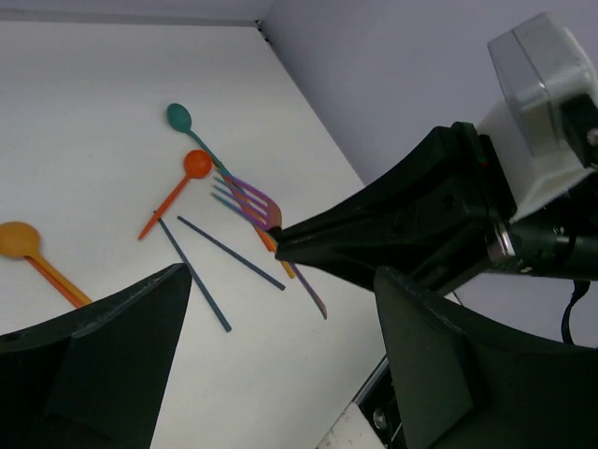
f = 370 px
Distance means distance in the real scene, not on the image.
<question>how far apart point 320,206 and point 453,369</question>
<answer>About 0.607m apart.</answer>
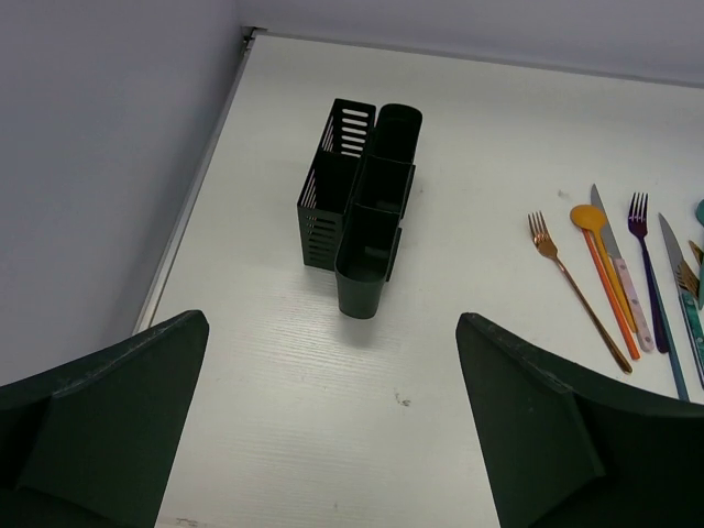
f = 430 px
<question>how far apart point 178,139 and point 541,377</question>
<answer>About 0.581m apart.</answer>
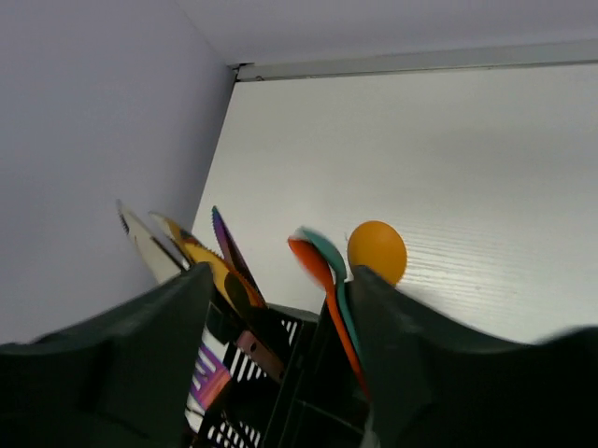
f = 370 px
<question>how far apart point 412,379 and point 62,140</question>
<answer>About 0.379m apart.</answer>
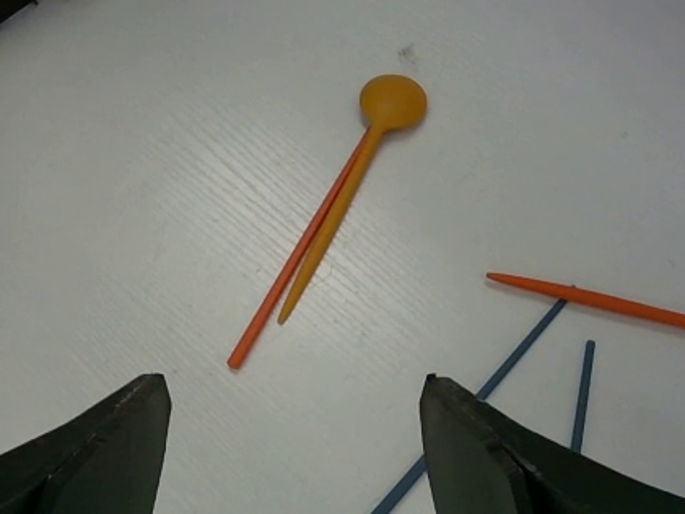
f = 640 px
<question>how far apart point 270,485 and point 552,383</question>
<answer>About 0.160m apart.</answer>
